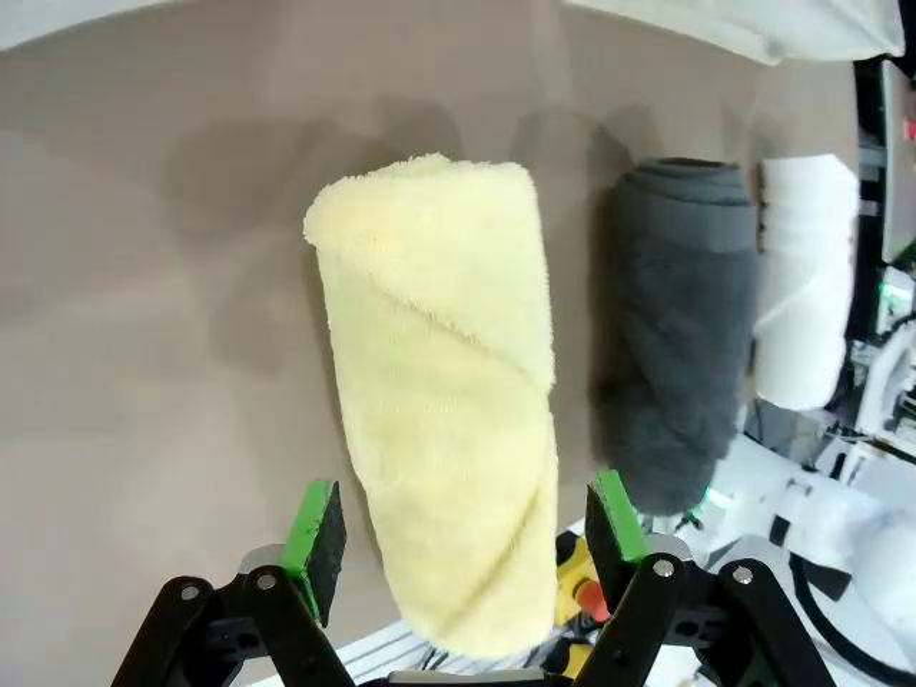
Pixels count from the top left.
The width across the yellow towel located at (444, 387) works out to 0.078 meters.
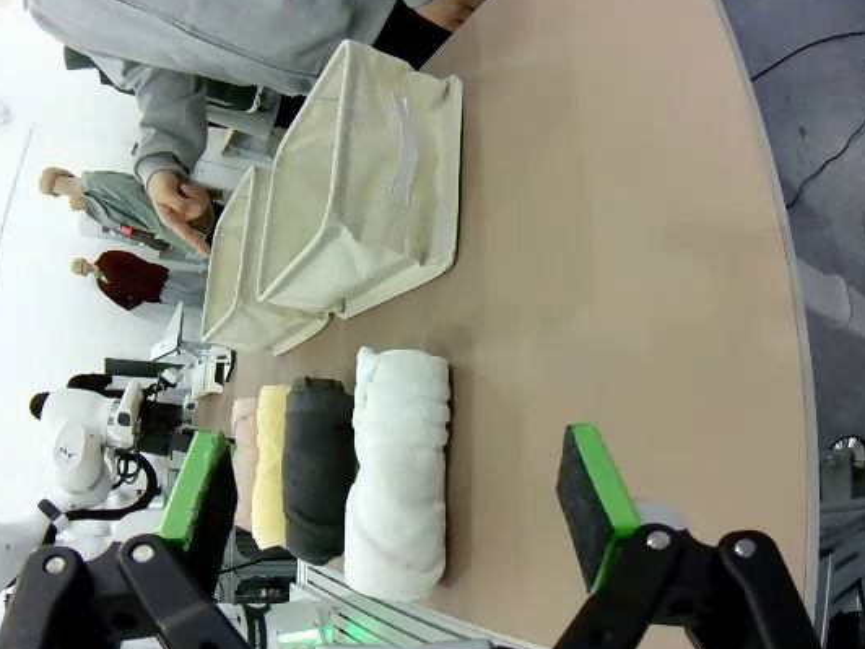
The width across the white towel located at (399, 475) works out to 0.075 meters.
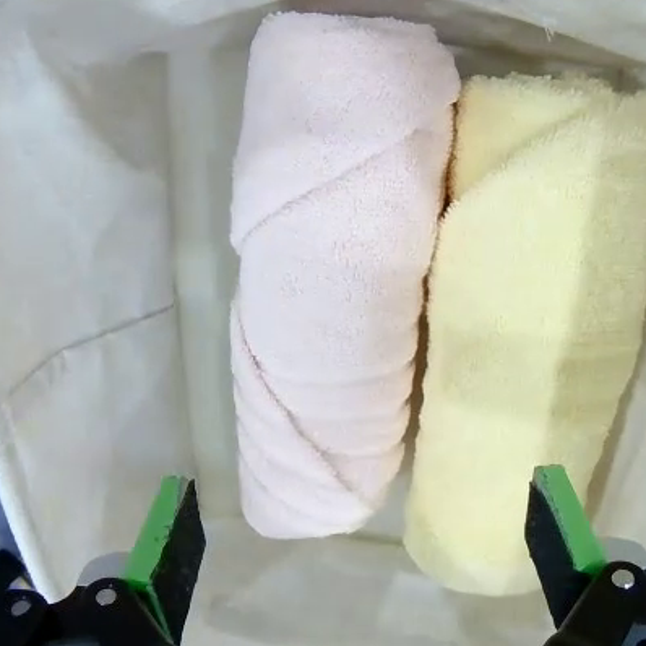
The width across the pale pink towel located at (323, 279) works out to 0.065 meters.
